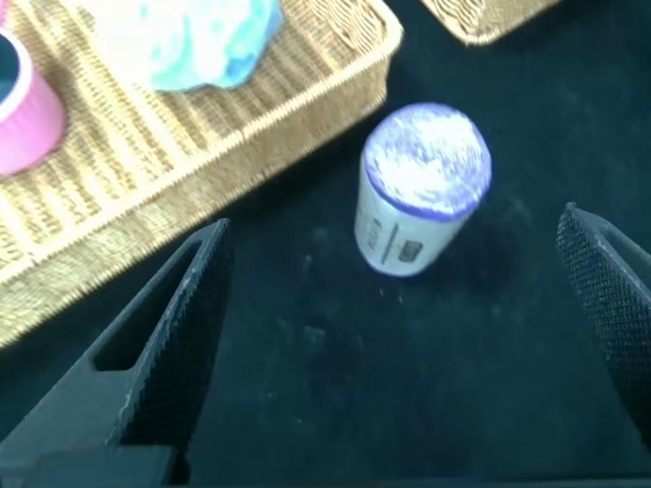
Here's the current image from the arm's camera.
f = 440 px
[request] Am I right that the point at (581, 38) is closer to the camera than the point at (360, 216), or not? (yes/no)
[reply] no
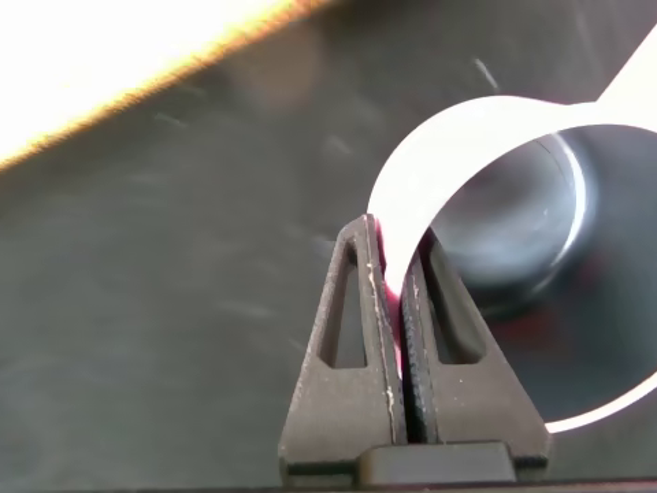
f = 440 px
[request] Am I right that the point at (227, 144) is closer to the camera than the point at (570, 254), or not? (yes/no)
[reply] no
